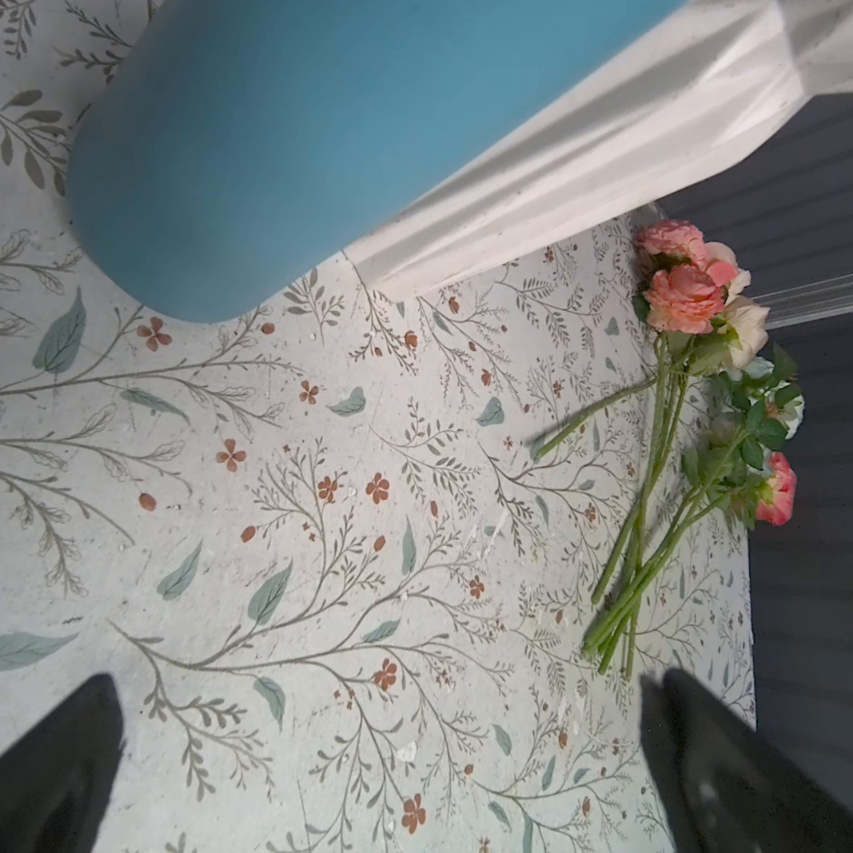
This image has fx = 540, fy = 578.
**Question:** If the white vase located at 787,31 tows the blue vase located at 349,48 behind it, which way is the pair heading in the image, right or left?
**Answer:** Right

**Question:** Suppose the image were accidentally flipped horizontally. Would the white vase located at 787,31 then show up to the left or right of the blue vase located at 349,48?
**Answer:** Left

